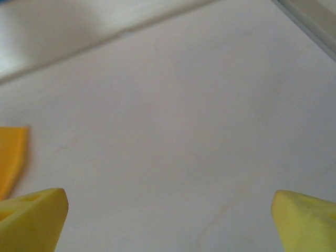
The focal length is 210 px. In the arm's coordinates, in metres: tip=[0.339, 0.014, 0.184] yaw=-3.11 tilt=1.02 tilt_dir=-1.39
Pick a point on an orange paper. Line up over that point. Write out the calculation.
Orange paper: at (11, 158)
Going straight down, the gripper lands at: (202, 229)
Error right in the image ~ -0.310 m
Error up in the image ~ 0.109 m
Image right, in the arm's axes = (cos(yaw), sin(yaw)) = (cos(-3.11), sin(-3.11)) = (-1.000, -0.032)
Image up, in the arm's axes = (-sin(yaw), cos(yaw)) = (0.032, -1.000)
Move = error right * image right + error up * image up = -0.310 * (-1.000, -0.032) + 0.109 * (0.032, -1.000) = (0.313, -0.099) m
Target = tip + move = (0.339, 0.014) + (0.313, -0.099) = (0.652, -0.085) m
Length of the move = sqrt(0.313**2 + (-0.099)**2) = 0.328 m
Lined up before moving (within 0.02 m)? 0.328 >= 0.02, so no
